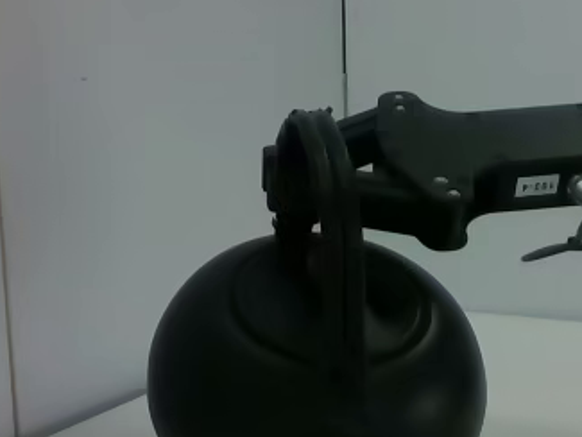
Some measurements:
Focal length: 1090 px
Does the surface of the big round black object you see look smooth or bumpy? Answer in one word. Smooth
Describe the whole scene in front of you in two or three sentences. A large, rounded black object that looks like a pot or kettle is at the bottom centre, with a dark curved loop rising over its top. A black mechanical arm with a small white label reaches in from the right. Behind them are plain pale walls and a white surface.
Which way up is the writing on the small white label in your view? Upside down
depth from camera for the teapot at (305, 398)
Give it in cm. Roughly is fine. 35
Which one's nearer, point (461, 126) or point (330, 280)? point (330, 280)
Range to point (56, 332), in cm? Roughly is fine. 66
